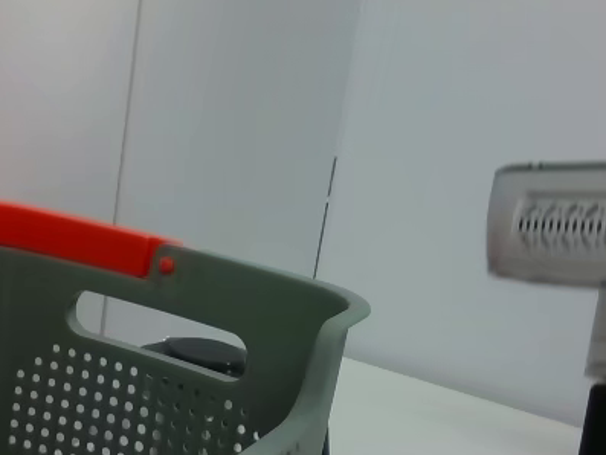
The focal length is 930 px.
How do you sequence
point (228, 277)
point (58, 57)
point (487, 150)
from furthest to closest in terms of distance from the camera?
point (487, 150) → point (58, 57) → point (228, 277)

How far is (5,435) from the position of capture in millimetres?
518

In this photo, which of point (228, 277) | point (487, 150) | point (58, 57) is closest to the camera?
point (228, 277)

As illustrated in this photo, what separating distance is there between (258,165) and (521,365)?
1.087ft

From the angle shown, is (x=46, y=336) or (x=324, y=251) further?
(x=324, y=251)

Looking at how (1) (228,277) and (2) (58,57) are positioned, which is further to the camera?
(2) (58,57)

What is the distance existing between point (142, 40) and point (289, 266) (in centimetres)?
36.7

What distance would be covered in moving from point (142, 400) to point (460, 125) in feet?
1.791

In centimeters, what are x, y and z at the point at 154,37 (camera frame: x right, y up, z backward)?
(-10.5, 13.4, -66.4)

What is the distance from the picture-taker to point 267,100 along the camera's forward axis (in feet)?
2.753

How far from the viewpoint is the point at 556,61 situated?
2.957 ft

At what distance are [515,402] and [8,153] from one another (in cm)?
58.4

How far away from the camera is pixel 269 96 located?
2.757 feet

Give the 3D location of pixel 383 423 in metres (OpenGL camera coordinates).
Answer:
(0.071, -0.172, -0.809)

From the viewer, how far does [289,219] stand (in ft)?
3.073

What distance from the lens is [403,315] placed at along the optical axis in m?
0.983

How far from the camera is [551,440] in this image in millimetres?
840

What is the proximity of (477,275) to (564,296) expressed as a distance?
0.085 m

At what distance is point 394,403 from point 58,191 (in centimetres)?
40.3

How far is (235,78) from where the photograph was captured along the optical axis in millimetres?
779

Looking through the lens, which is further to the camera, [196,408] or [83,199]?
[83,199]

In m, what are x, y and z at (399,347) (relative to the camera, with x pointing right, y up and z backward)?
(0.102, -0.127, -0.988)

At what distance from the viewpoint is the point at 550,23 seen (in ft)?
2.957
